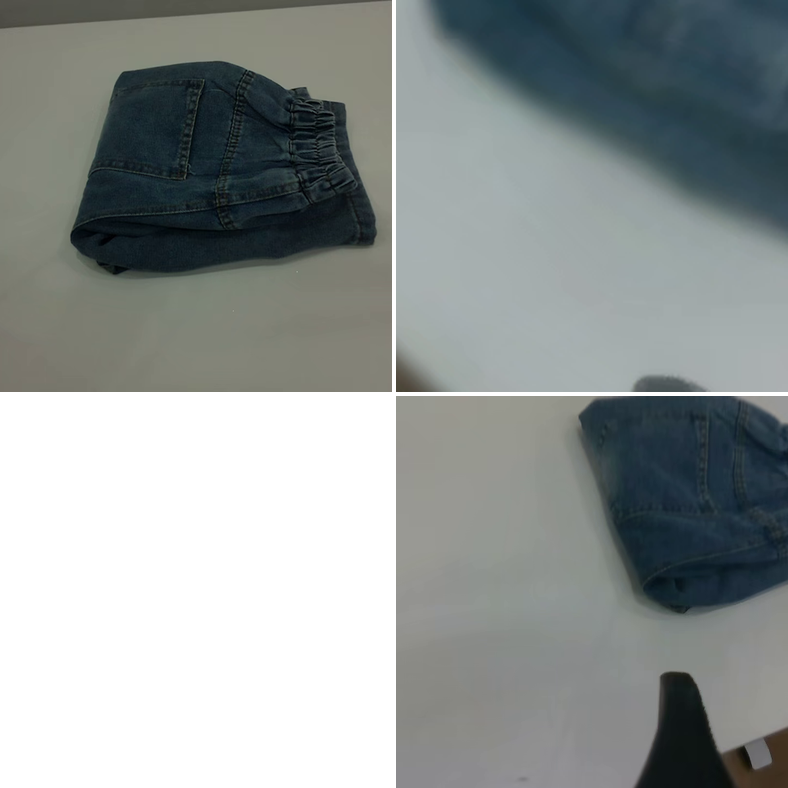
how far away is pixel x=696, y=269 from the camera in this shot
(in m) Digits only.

0.484

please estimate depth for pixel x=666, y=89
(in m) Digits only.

0.501

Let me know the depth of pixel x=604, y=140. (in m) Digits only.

0.517

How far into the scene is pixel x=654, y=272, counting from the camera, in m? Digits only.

0.483

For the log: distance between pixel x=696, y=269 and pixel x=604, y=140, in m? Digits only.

0.072

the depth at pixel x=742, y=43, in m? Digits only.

0.480

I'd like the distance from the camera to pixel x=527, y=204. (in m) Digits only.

0.501

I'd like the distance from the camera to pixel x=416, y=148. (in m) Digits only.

0.517

